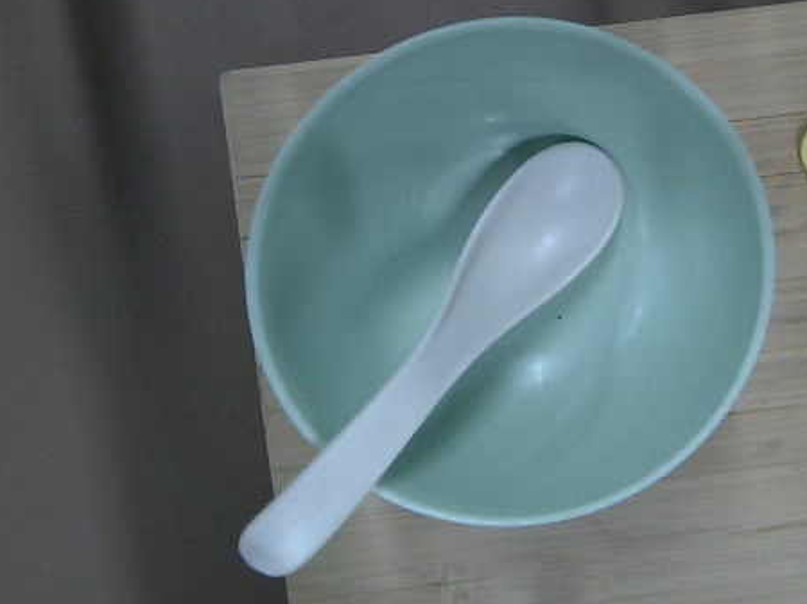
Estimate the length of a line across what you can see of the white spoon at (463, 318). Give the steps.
Physical size: about 14.8 cm
Edges: (248, 564), (605, 156)
Size in pixels = sqrt((605 - 248)^2 + (564 - 156)^2) = 542 px
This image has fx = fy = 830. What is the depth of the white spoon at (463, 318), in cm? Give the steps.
Depth = focal length * physical size / size in pixels = 830 * 14.8 / 542 = 22.7 cm
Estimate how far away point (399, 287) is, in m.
0.258
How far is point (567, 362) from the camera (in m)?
0.264
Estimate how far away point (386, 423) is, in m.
0.218
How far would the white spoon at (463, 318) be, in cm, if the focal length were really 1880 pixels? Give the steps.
Depth = focal length * physical size / size in pixels = 1880 * 14.8 / 542 = 51.3 cm
